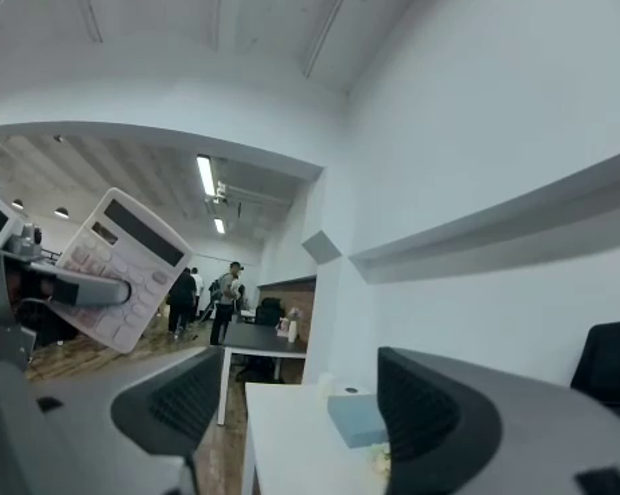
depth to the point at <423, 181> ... 722 millimeters
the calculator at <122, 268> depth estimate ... 150 millimeters
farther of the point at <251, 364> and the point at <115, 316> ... the point at <251, 364>
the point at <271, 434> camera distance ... 479 millimeters
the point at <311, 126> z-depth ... 1472 millimeters
